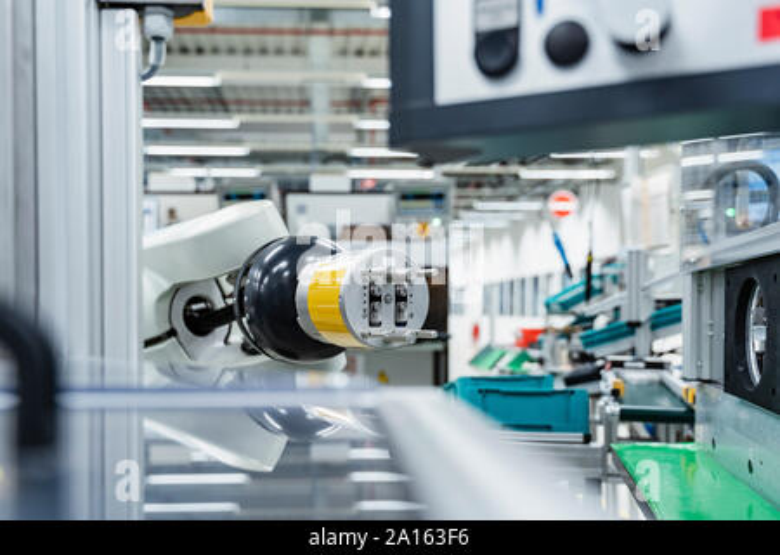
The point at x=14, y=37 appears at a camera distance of 2.29 metres.
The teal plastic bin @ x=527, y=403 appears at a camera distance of 4.19 metres.
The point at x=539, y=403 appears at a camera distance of 4.20 metres.
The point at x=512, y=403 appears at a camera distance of 4.20 metres.
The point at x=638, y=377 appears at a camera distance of 5.14 metres.
